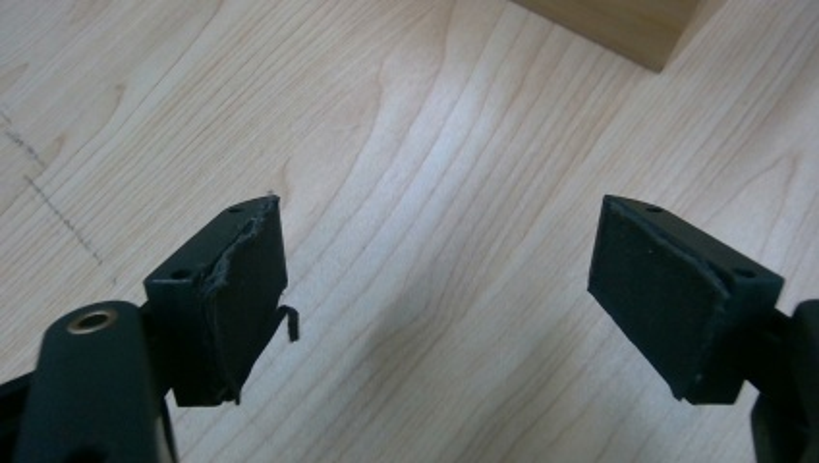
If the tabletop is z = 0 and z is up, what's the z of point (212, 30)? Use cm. It's 0.0cm up.
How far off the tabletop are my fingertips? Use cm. I'd estimate 1.9cm.
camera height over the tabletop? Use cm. It's 12.6cm up.
